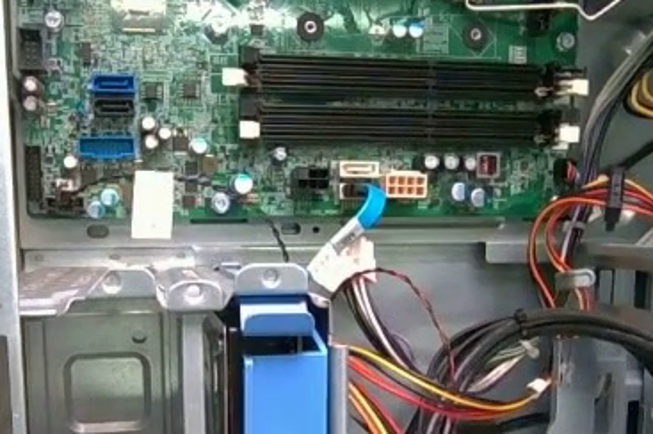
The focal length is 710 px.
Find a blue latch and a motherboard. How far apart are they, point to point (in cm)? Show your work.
Blue latch: at (287, 351), depth ≈ 16.9 cm
Motherboard: at (255, 36), depth ≈ 29.3 cm
Offset in the image plane ≈ 12.4 cm
Depth offset = 29.3 − 16.9 = 12.4 cm
Total distance = √(offset in the image plane² + depth offset²) = √(12.4² + 12.4²) = 17.5 cm
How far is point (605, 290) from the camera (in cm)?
30.3
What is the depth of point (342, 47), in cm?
30.0
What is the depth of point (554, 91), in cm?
30.8
